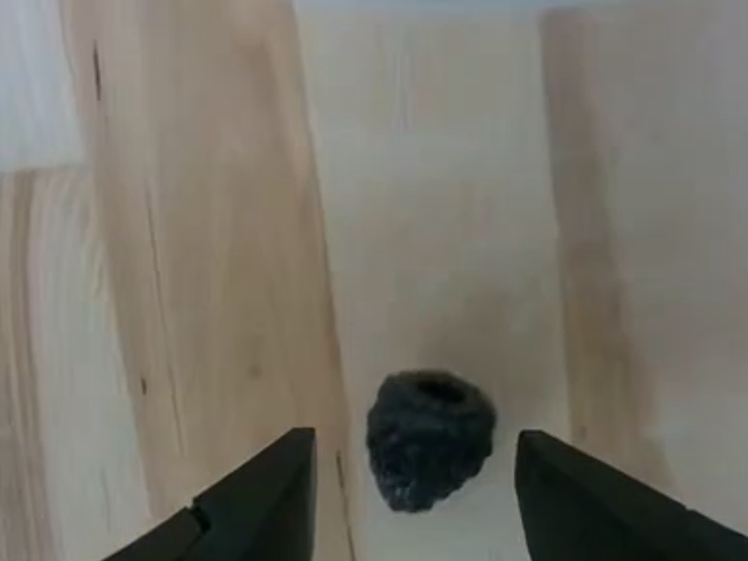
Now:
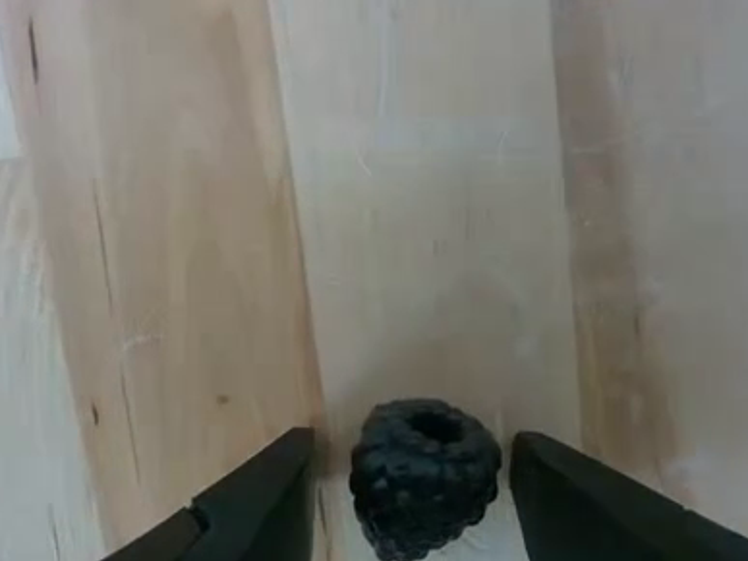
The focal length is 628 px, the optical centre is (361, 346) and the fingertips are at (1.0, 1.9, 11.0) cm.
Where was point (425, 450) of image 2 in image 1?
[431, 408]
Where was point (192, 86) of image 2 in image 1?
[230, 103]
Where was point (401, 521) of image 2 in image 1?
[410, 470]
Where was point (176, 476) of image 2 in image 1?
[216, 442]
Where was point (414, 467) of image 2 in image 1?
[422, 424]
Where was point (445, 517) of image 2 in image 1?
[448, 468]
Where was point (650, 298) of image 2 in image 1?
[627, 285]
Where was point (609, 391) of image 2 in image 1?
[593, 366]
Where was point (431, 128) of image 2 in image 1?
[437, 139]
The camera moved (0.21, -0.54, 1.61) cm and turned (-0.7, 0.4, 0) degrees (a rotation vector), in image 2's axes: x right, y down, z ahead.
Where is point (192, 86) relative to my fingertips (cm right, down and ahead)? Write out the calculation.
Same point in image 1: (230, 103)
Lens distortion: small
With the camera's turn undone = (230, 103) rotated by (0.7, -0.4, 0) degrees = (225, 94)
Disparity in x = 225 - 192 = 33 px
Pixels from centre = 225 - 361 = -136 px
Depth = (focal length × move right - pixels from centre × move ahead) / disparity = (628 × 0.21 - (-136) × 1.61) / 33 = (131.88 - (-218.96)) / 33 = 350.84 / 33 = 10.6 cm
Right of the camera = (x - centre x) × depth / focal length = (192 - 361) × 10.6 / 628 = -2.9 cm
Down from the camera = (y - centre y) × depth / focal length = (86 - 346) × 10.6 / 628 = -4.4 cm
From the fingertips = (right, down, depth) - fingertips = (-2.9, -4.4, 10.6) - (1.0, 1.9, 11.0) = (-3.9, -6.3, -0.4) cm
Would closing now pinch that exact spot? no
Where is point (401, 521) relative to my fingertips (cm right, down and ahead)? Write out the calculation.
Same point in image 1: (410, 470)
Lens distortion: small
With the camera's turn undone = (410, 470) rotated by (0.7, -0.4, 0) degrees = (405, 462)
Disparity in y = 462 - 521 = -59 px
Pixels from centre = 462 - 346 = 116 px
Depth = (focal length × move down - pixels from centre × move ahead) / disparity = (628 × (-0.54) - 116 × 1.61) / (-59) = (-339.12 - 186.76) / (-59) = -525.88 / (-59) = 8.9 cm
Right of the camera = (x - centre x) × depth / focal length = (401 - 361) × 8.9 / 628 = 0.6 cm
Down from the camera = (y - centre y) × depth / focal length = (521 - 346) × 8.9 / 628 = 2.5 cm
From the fingertips = (right, down, depth) - fingertips = (0.6, 2.5, 8.9) - (1.0, 1.9, 11.0) = (-0.4, 0.6, -2.1) cm
Would closing now pinch that exact spot? yes
